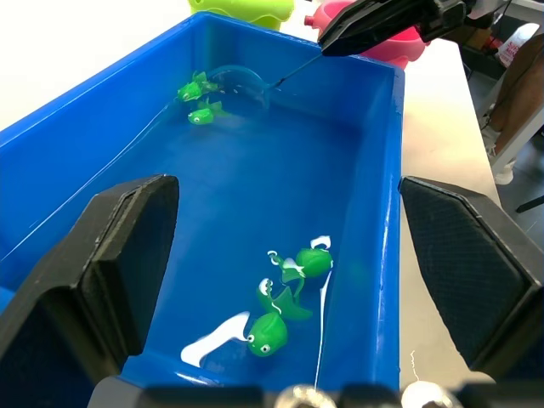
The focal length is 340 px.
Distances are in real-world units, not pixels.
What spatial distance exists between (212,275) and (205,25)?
225 millimetres

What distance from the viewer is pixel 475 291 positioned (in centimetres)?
6.6

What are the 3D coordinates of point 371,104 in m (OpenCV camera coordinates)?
(0.088, -0.087, 0.294)

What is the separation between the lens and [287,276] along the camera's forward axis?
0.198 meters

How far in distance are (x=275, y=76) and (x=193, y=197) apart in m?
0.148

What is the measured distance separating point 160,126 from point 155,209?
8.73 inches

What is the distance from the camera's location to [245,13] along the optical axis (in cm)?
30.5

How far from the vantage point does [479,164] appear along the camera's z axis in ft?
1.203

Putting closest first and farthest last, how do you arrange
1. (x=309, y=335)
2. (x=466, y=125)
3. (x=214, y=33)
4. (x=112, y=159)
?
1. (x=309, y=335)
2. (x=112, y=159)
3. (x=214, y=33)
4. (x=466, y=125)

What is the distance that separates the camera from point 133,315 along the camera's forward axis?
0.212 feet

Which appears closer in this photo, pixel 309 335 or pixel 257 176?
pixel 309 335

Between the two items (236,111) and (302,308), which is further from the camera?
(236,111)

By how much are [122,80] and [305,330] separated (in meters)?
0.191

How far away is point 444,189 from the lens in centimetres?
7.8

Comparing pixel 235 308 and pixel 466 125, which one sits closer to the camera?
pixel 235 308

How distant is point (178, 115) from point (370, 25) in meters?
0.170

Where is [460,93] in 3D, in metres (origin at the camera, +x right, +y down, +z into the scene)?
(0.287, -0.168, 0.500)

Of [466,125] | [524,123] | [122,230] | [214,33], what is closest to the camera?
[122,230]

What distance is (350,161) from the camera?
0.288m

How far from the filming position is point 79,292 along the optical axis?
5.4cm

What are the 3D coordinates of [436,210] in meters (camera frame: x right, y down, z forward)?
(0.039, 0.002, 0.079)

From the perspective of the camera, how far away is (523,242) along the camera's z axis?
0.062m
